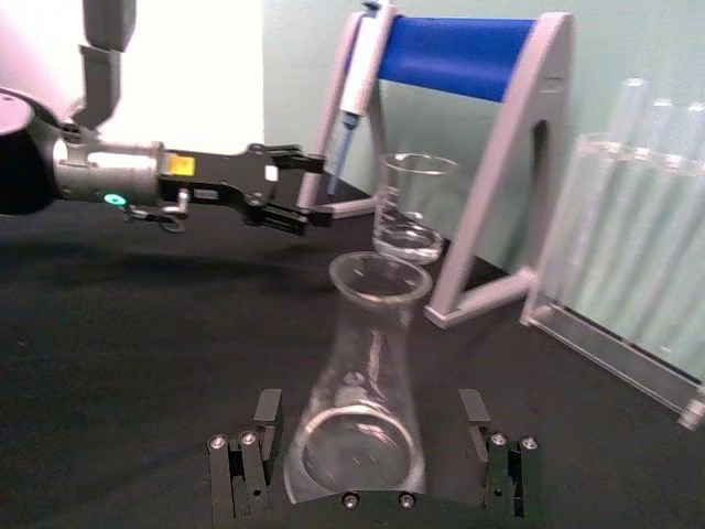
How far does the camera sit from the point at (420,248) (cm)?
52.4 centimeters, roughly.
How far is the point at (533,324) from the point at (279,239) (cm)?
roughly 31.5 centimeters
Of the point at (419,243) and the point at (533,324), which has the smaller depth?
The point at (533,324), it seems.
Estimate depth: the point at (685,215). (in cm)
Somewhere near 34.9 centimeters.
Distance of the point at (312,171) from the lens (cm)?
The depth is 43.0 centimeters.
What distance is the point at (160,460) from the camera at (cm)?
About 26.4 centimeters from the camera.
